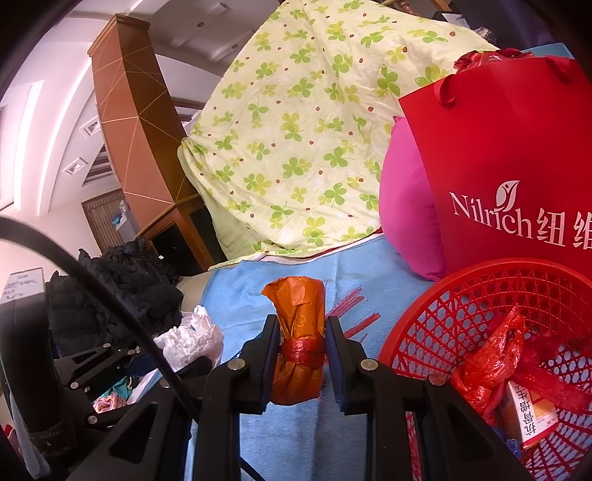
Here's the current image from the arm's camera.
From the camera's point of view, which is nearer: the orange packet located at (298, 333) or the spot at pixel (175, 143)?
The orange packet located at (298, 333).
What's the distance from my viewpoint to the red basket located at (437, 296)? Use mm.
177 mm.
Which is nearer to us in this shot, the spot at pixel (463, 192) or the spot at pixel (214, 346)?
The spot at pixel (214, 346).
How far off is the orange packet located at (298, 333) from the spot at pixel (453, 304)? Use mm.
165 mm.
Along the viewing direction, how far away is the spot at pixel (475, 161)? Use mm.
164 mm.
